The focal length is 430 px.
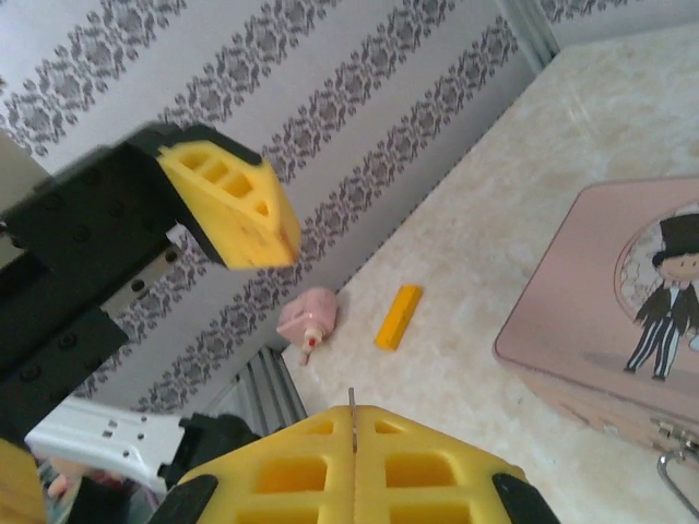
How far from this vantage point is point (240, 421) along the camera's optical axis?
0.447 m

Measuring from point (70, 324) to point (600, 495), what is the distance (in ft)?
1.109

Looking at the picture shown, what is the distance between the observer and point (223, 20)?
59.7 centimetres

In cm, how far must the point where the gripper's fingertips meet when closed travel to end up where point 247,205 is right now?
8.6

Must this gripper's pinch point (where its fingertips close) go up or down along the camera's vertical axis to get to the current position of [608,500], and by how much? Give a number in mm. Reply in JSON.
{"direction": "down", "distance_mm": 124}

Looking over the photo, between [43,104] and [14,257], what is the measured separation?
1.735 feet

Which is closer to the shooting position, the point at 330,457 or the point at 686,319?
the point at 330,457

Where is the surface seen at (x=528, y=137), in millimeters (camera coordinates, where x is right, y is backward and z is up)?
(262, -627, 190)

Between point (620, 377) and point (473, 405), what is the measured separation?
176mm

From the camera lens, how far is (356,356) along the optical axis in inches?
22.63

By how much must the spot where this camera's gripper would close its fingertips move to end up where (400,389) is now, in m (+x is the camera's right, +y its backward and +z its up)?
(0.056, -0.390, -0.103)

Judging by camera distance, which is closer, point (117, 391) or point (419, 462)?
point (419, 462)

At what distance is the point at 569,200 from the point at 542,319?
0.240 m

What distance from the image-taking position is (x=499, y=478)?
0.205 ft

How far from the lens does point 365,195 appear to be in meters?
0.754

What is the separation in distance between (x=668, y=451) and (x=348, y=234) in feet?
1.851

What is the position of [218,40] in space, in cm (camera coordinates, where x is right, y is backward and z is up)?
(-18.5, -60.3, 32.0)

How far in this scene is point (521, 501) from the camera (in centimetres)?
5.7

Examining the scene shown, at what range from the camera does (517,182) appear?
57.6 cm

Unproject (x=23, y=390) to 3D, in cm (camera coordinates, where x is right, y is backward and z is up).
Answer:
(-12.3, -16.0, -4.7)

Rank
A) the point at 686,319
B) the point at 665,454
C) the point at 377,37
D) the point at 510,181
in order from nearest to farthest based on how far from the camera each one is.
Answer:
the point at 686,319 → the point at 665,454 → the point at 510,181 → the point at 377,37

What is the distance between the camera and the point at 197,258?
0.684m

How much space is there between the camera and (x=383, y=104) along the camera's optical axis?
71.5cm

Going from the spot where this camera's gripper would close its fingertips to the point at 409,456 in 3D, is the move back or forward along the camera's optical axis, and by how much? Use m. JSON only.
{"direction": "back", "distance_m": 0.022}

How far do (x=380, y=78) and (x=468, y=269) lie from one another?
36.5cm

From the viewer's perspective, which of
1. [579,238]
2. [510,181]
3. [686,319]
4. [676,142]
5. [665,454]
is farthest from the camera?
[510,181]
